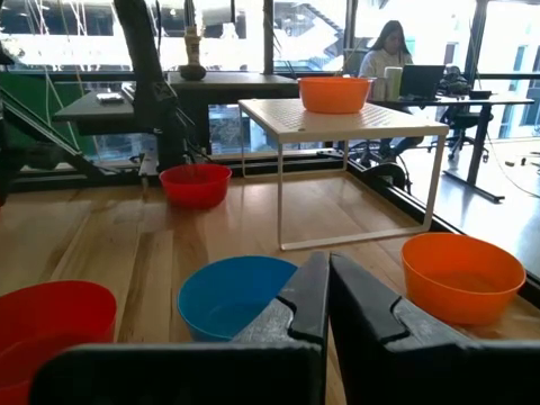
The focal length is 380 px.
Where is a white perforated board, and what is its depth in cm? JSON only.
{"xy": [297, 125], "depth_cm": 46.1}
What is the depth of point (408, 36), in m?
3.48
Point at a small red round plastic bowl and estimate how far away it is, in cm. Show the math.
Pixel: (200, 187)
Edge pixels: (163, 186), (227, 186)
Apparent size = 227 - 163 = 64 px
Real size ~ 10.3 cm
Depth = focal length * real size / apparent size = 380 * 10.3 / 64 = 61.2 cm
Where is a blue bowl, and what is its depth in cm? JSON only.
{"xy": [230, 290], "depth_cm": 37.3}
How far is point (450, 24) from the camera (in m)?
3.51
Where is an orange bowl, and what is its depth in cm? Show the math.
Pixel: (332, 95)
Edge pixels: (300, 95), (367, 95)
Apparent size = 367 - 300 = 67 px
Real size ~ 9.8 cm
Depth = focal length * real size / apparent size = 380 * 9.8 / 67 = 55.6 cm
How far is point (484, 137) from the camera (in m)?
2.94
